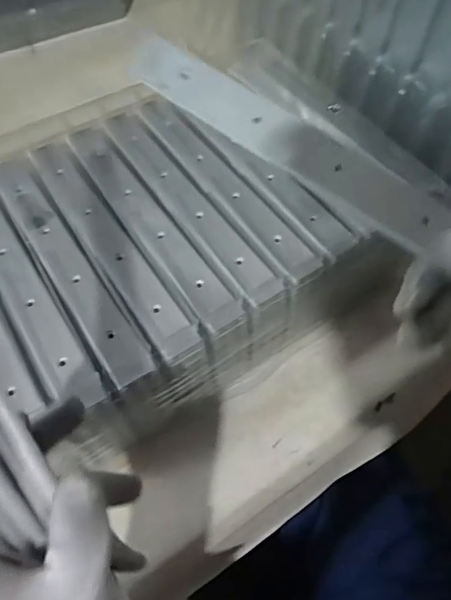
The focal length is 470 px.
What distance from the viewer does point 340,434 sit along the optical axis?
41.3 centimetres

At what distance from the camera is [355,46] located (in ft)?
1.53

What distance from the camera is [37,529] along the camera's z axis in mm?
200

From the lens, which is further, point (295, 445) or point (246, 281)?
point (295, 445)

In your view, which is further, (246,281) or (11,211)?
(11,211)

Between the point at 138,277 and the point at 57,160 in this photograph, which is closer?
the point at 138,277

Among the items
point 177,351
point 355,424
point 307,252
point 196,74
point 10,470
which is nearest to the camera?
point 10,470

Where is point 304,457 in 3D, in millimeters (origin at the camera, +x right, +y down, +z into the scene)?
(68, 137, 403)

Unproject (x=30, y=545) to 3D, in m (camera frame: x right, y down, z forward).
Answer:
(-0.083, 0.105, 0.199)

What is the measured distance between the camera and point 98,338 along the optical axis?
34.3 centimetres

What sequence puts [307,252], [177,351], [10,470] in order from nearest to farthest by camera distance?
[10,470] → [177,351] → [307,252]

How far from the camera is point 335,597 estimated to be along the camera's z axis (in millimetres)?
468

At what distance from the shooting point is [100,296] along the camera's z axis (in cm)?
36.3

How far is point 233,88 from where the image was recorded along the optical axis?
29.9 cm

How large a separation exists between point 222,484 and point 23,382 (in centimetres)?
18.0

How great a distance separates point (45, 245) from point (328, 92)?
31.2 centimetres

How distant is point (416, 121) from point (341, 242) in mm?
161

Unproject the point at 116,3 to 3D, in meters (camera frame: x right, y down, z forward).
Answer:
(-0.164, -0.445, 0.700)

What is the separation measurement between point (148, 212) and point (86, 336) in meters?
0.12

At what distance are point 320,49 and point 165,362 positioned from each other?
38.0 centimetres

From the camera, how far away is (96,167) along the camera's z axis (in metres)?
0.43

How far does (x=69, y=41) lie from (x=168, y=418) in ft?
1.90

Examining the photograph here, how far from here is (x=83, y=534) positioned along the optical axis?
188mm
